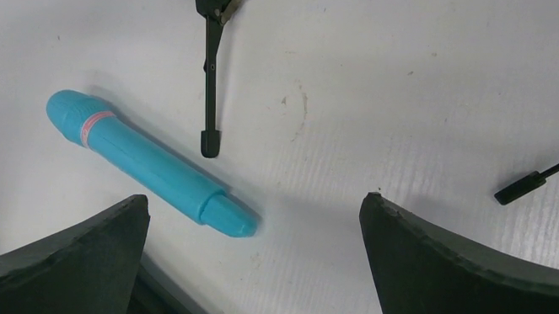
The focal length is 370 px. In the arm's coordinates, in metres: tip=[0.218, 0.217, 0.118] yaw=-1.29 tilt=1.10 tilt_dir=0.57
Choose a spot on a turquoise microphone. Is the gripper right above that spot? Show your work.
Turquoise microphone: at (150, 164)
Where the gripper would land: (334, 203)
Gap right in the picture: about -0.135 m
Gap up in the picture: about 0.032 m
Picture right, in the arm's axes = (cos(yaw), sin(yaw)) = (cos(-1.29), sin(-1.29)) = (0.277, -0.961)
Picture up, in the arm's axes = (-sin(yaw), cos(yaw)) = (0.961, 0.277)
Move = gap right * picture right + gap up * picture up = -0.135 * (0.277, -0.961) + 0.032 * (0.961, 0.277) = (-0.007, 0.139) m
Goal = tip + move = (0.218, 0.217) + (-0.007, 0.139) = (0.211, 0.356) m
Distance to move = sqrt((-0.007)^2 + 0.139^2) = 0.139 m
Lined up (within 0.02 m)? 0.139 >= 0.02, so no
